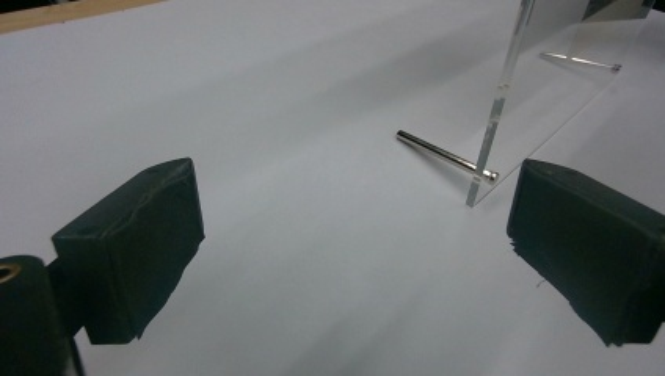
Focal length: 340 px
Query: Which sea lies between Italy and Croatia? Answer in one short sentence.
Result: The Adriatic Sea lies between Italy and Croatia.
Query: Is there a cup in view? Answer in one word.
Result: No
Query: Which has more distance from the camera: point column 410, row 227 or the pin at column 443, row 152? Answer in a sentence.
Result: The pin at column 443, row 152 lies farther out.
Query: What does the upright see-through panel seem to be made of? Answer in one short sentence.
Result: It seems to be made of clear plastic or glass.
Query: Point column 505, row 256 or point column 592, row 265: which one is farther away from the camera? Tell me briefly.
Result: Probably point column 505, row 256.
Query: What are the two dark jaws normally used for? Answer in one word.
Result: Gripping
